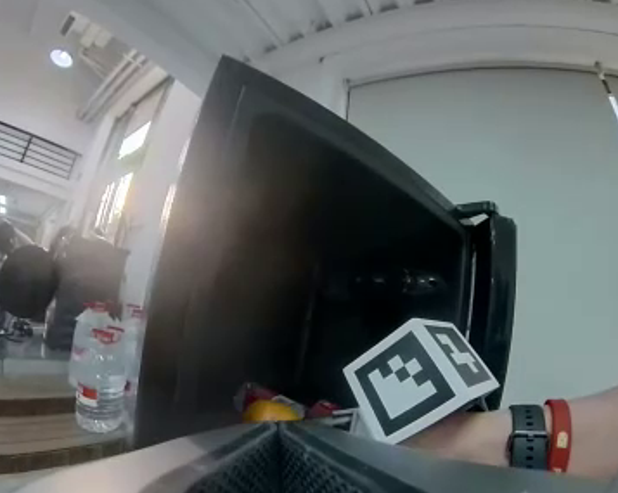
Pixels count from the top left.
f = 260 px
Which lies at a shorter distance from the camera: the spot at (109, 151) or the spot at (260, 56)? the spot at (260, 56)
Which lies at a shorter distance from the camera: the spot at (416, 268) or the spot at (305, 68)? the spot at (416, 268)
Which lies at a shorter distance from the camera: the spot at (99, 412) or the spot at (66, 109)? the spot at (99, 412)
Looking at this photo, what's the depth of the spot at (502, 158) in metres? roughly 1.41 m
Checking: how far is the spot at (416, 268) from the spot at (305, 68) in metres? roughly 2.27 m
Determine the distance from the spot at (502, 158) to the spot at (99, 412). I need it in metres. roughly 2.66 m
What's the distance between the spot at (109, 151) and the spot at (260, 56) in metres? roughly 5.13 m
